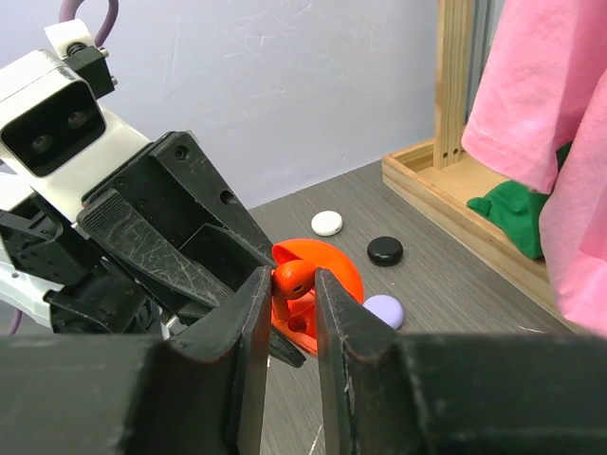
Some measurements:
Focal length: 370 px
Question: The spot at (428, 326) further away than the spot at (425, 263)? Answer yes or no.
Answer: No

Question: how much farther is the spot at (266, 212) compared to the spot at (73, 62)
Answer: ~50.7 cm

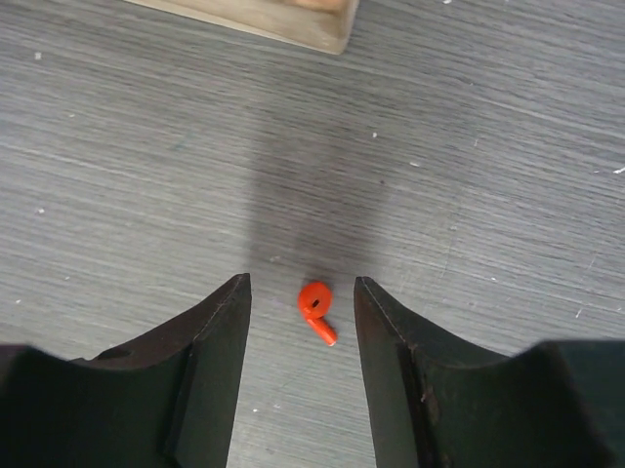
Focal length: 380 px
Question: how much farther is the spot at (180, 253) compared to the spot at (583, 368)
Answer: ~15.2 cm

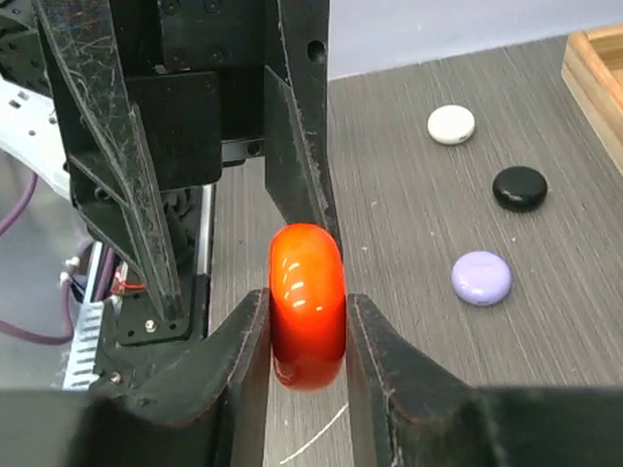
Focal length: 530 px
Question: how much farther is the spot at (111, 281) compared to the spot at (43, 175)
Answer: ~11.2 cm

